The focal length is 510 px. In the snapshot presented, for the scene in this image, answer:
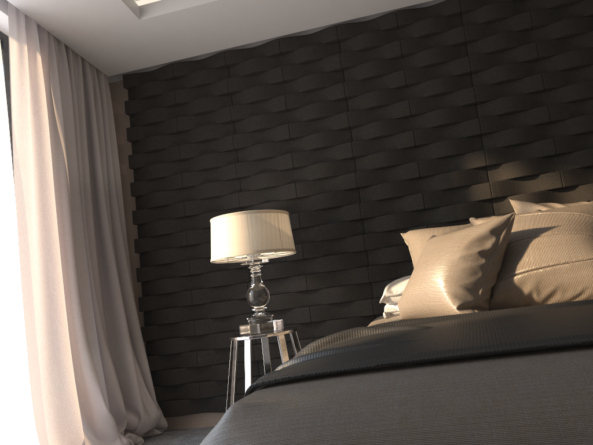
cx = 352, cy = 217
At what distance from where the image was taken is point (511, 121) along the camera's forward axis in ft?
10.1

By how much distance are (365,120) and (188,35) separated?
125 centimetres

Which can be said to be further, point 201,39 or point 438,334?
point 201,39

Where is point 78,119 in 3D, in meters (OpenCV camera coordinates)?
(-1.71, -0.62, 3.19)

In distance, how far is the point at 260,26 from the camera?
3.27m

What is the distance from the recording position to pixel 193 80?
139 inches

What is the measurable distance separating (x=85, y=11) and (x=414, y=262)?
231 centimetres

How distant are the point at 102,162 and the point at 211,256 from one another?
132cm

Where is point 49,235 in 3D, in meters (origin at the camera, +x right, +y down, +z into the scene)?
(-1.63, 0.10, 2.74)

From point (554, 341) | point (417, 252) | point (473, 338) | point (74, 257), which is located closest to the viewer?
point (554, 341)

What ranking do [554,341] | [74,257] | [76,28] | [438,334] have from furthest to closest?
[76,28], [74,257], [438,334], [554,341]

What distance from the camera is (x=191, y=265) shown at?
3394 mm

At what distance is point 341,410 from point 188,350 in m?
2.62

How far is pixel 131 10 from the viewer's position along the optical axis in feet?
9.59

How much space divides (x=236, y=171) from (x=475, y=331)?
7.86ft

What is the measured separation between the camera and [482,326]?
1.41 m

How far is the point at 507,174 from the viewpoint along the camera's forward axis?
3.03m

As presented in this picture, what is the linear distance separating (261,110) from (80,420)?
83.1 inches

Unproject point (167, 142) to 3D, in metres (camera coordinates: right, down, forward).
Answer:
(-1.29, -0.52, 3.55)

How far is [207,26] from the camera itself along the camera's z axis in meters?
3.19

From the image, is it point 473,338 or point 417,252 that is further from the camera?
point 417,252

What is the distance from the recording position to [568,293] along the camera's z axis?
1906mm

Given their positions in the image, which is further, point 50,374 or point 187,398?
point 187,398
